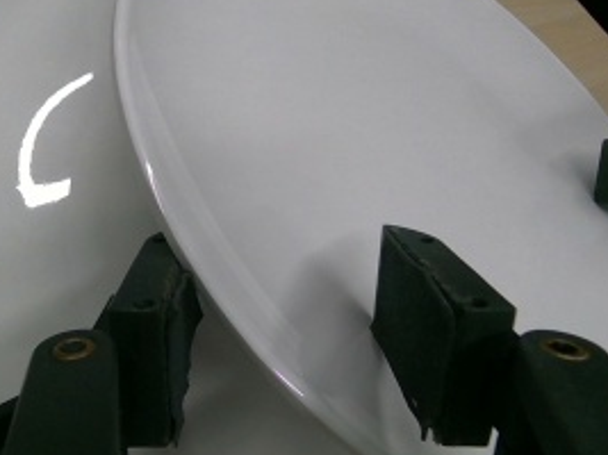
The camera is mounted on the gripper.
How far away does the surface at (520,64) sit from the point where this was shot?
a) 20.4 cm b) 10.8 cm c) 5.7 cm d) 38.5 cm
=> a
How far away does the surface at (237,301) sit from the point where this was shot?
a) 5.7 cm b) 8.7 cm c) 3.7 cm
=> b
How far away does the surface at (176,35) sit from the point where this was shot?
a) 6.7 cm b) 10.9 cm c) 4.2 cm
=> b
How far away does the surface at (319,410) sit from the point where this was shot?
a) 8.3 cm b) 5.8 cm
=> a
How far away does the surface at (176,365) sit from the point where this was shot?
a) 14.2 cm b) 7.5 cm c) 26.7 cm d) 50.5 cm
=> b
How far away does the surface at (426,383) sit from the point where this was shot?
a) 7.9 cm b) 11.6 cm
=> a
